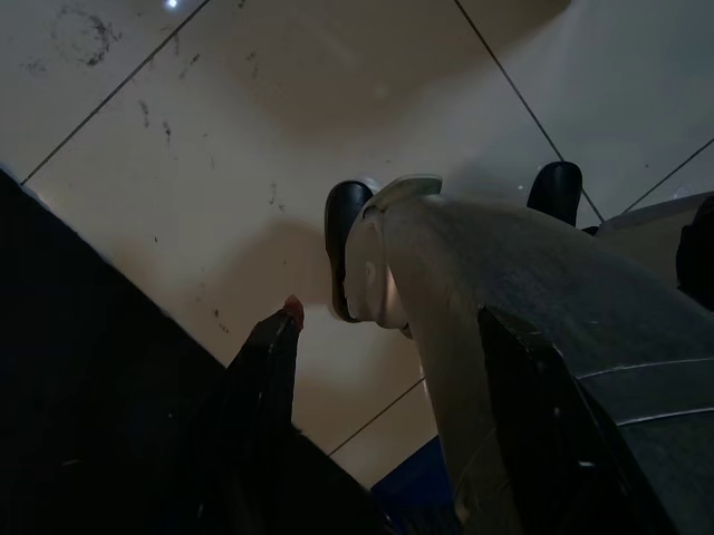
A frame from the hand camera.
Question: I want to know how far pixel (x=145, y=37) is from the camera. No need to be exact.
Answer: 51 cm

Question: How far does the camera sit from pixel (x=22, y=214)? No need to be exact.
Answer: 54 cm

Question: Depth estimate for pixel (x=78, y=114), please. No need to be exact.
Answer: 52 cm

